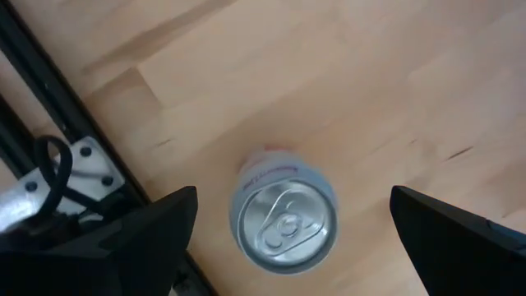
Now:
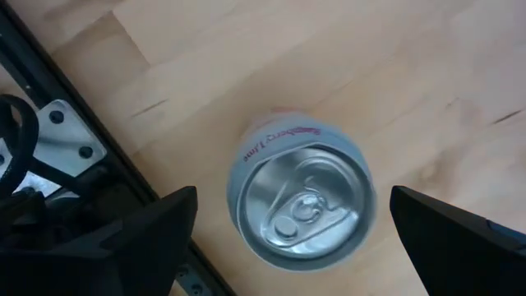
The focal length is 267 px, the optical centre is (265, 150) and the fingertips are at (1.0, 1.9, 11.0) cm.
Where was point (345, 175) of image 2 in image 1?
[316, 201]
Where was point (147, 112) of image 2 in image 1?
[159, 147]
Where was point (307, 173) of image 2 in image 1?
[289, 199]
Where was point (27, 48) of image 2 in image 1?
[66, 96]
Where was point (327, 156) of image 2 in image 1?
[303, 187]
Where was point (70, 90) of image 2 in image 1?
[96, 129]
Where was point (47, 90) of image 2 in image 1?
[79, 129]
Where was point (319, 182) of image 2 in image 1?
[297, 206]
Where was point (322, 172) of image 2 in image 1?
[300, 198]
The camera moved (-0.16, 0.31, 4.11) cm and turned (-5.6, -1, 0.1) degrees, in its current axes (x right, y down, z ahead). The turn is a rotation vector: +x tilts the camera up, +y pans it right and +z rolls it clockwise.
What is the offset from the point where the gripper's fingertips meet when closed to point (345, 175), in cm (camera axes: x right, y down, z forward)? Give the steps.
In image 1: (316, 201)
Lens distortion: small
With the camera's turn undone = (316, 201) rotated by (5.6, 1, -0.1) degrees = (320, 174)
Parallax in x = 320 − 345 = -25 px
Pixels from centre = 320 − 265 = 55 px
Depth = (focal length × move right − pixels from centre × move ahead) ÷ parallax = (267 × (-0.16) − 55 × 4.11) ÷ (-25) = (-42.72 − 226.05) ÷ (-25) = -268.77 ÷ (-25) = 10.8 cm
Right of the camera = (x − centre x) × depth ÷ focal length = (345 − 265) × 10.8 ÷ 267 = 3.2 cm
Down from the camera = (y − centre y) × depth ÷ focal length = (175 − 150) × 10.8 ÷ 267 = 1.0 cm
Offset = (right, down, depth) − fingertips = (3.2, 1.0, 10.8) − (1.0, 1.9, 11.0) = (2.2, -0.9, -0.2) cm
Between the fingers? maybe
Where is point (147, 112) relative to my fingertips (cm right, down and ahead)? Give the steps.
In image 1: (159, 147)
Lens distortion: small
With the camera's turn undone = (159, 147) rotated by (5.6, 1, -0.1) degrees = (164, 121)
Parallax in x = 164 − 147 = 17 px
Pixels from centre = 164 − 265 = -101 px
Depth = (focal length × move right − pixels from centre × move ahead) ÷ parallax = (267 × (-0.16) − (-101) × 4.11) ÷ 17 = (-42.72 − (-415.11)) ÷ 17 = 372.39 ÷ 17 = 21.9 cm
Right of the camera = (x − centre x) × depth ÷ focal length = (147 − 265) × 21.9 ÷ 267 = -9.7 cm
Down from the camera = (y − centre y) × depth ÷ focal length = (112 − 150) × 21.9 ÷ 267 = -3.1 cm
Offset = (right, down, depth) − fingertips = (-9.7, -3.1, 21.9) − (1.0, 1.9, 11.0) = (-10.7, -5.0, 10.9) cm
Between the fingers? no
